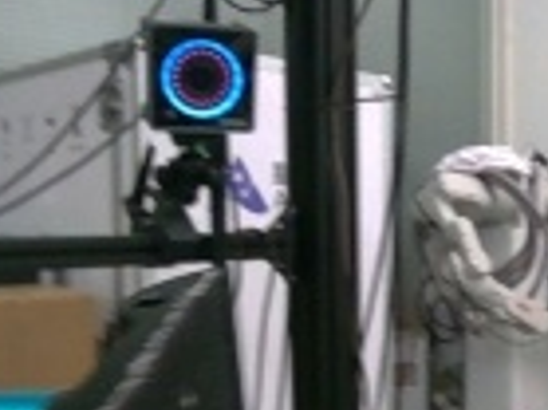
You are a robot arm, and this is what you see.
How far into the scene is the point at column 380, row 96, counting from the camera, in m? Estimated at 2.21 m.
Which is closer: the point at column 112, row 143, the point at column 443, row 329? The point at column 112, row 143 is in front.
From this vantage point, how far off is the point at column 427, row 167, in m? The camera is 3.42 m from the point at column 427, row 167.
distance from the point at column 380, row 96 to the point at column 451, row 41, in m? Straight line: 1.47 m.
Is the distance from the camera to the point at column 451, row 41 greater than the distance to the point at column 57, row 167? Yes or no? yes
Tell me the distance from the viewpoint to the point at column 195, row 191. Give it in m. 1.16 m or so.
Estimate the real-world distance between the point at column 57, row 167 and the point at column 195, row 191. Give it in m. Around 1.08 m, point to point.
Please give distance of the point at column 112, row 143 from the point at column 443, row 329. Give it in m. It comes to 1.52 m.
